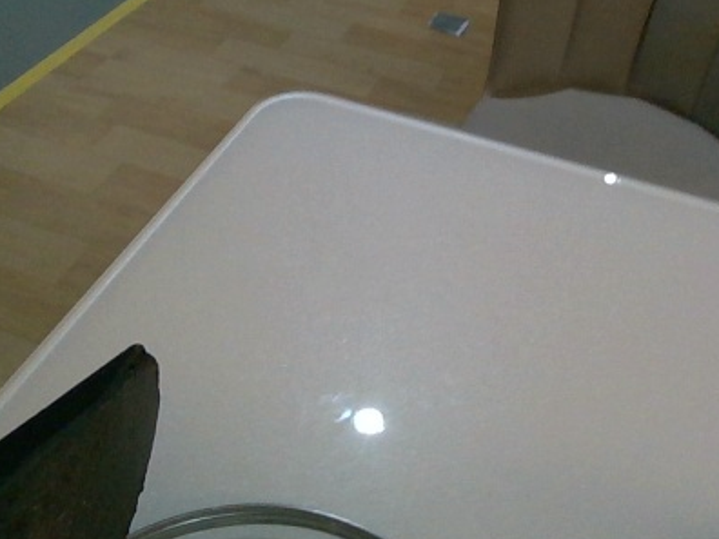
- How far is pixel (142, 532) from me, looking through this camera, in inches?
- 13.9 in.
- Is pixel (102, 347) or pixel (315, 505) the nearer one?
- Pixel (315, 505).
- How far into the scene is pixel (692, 356), counting from the camera, in inches?
- 18.1 in.
- Range to pixel (8, 489), in inches?
- 2.9 in.
- which one is more distant pixel (569, 322) or pixel (142, 527)
- Pixel (569, 322).
